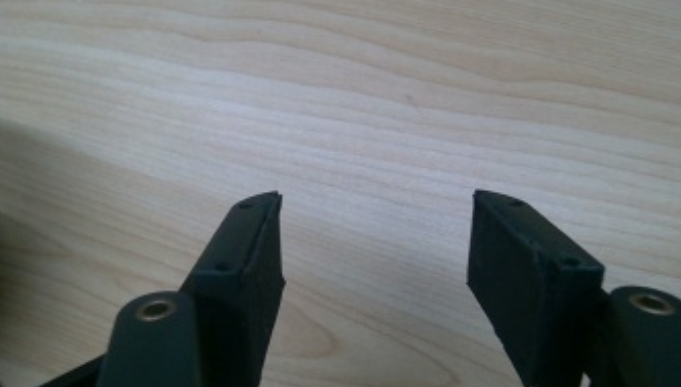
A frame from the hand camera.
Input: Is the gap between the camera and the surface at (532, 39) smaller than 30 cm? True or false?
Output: True
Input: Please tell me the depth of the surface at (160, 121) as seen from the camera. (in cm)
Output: 18.8 cm
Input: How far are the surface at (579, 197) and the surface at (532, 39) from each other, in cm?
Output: 7.8 cm
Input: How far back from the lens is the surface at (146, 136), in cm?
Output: 18.5 cm
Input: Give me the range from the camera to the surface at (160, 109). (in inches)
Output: 7.5 in
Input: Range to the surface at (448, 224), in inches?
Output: 6.5 in
